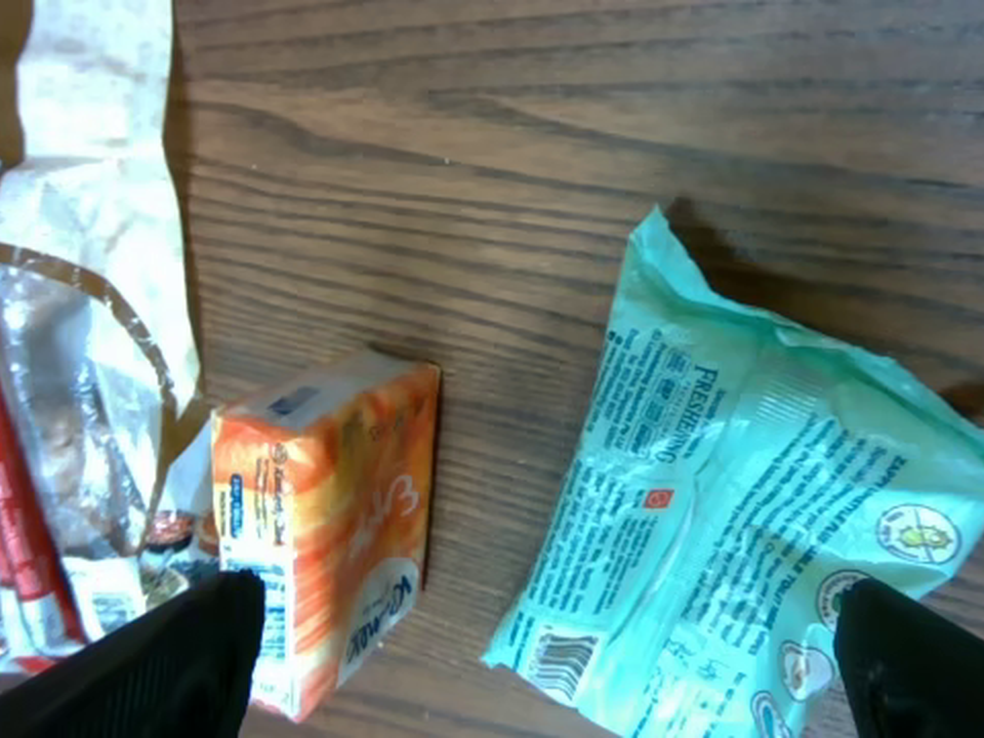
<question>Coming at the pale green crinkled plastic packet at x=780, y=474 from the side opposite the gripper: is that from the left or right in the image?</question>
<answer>right</answer>
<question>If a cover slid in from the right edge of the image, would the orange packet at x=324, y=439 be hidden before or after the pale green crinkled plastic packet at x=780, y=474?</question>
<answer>after</answer>
